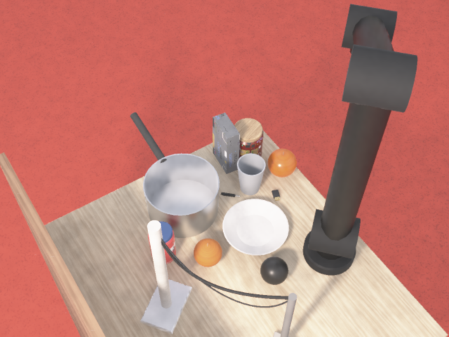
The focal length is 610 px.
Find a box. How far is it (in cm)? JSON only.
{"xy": [225, 142], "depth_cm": 164.9}
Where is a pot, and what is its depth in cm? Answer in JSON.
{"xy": [179, 189], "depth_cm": 171.3}
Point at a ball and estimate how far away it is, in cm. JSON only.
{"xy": [273, 270], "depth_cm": 148.8}
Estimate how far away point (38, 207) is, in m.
2.748
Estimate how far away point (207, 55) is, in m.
3.371
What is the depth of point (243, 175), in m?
1.626
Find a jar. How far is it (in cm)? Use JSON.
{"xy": [250, 136], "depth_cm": 168.3}
